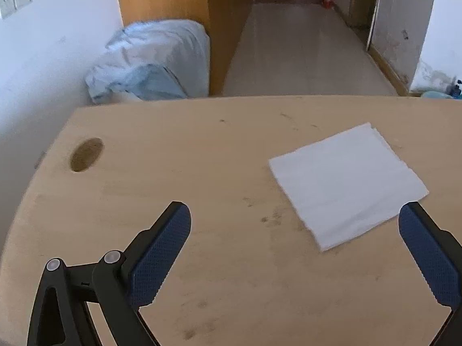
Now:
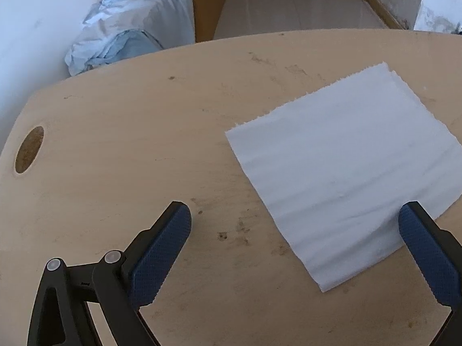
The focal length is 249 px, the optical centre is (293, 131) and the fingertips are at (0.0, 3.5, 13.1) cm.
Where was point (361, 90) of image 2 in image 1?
[352, 142]
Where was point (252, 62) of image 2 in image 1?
[280, 116]
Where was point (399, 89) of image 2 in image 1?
[377, 140]
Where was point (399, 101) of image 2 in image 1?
[376, 149]
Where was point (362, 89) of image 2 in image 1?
[353, 141]
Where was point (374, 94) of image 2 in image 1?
[361, 145]
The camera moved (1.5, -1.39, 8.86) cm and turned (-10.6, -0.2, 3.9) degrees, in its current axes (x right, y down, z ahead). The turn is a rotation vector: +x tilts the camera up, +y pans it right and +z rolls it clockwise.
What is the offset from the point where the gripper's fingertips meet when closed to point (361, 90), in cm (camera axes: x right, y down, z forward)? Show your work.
Match in image 1: (352, 142)
Lens distortion: small
With the camera's turn undone = (352, 142) rotated by (10.6, 0.2, -3.9) degrees = (353, 92)
Shift in x = 353 - 361 = -8 px, too small to triangulate
Depth by eye ~ 14.8 cm
Right of the camera ~ 4.1 cm
Down from the camera ~ -2.6 cm
From the fingertips = (right, down, depth) - fingertips = (4.1, -2.6, 14.8) - (0.0, 3.5, 13.1) = (4.1, -6.1, 1.7) cm
Between the fingers? no
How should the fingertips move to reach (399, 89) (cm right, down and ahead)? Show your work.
Match in image 1: (377, 140)
Lens distortion: too large to triangulate
Depth by eye ~ 15.0 cm
Right of the camera ~ 6.8 cm
Down from the camera ~ -2.8 cm
From the fingertips = (right, down, depth) - fingertips = (6.8, -2.8, 15.0) - (0.0, 3.5, 13.1) = (6.8, -6.3, 1.9) cm
Between the fingers? no
